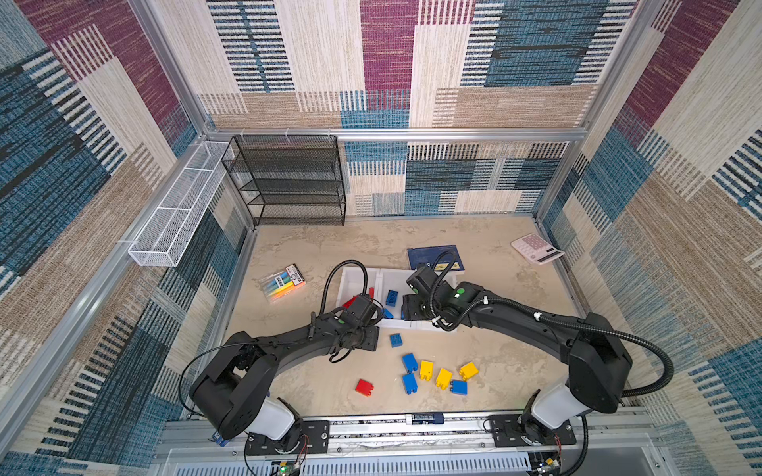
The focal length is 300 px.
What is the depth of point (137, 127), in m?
0.699
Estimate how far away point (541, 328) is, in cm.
48.9
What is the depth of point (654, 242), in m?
0.737
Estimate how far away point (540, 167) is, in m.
1.097
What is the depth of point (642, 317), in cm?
78.0
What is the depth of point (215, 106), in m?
0.894
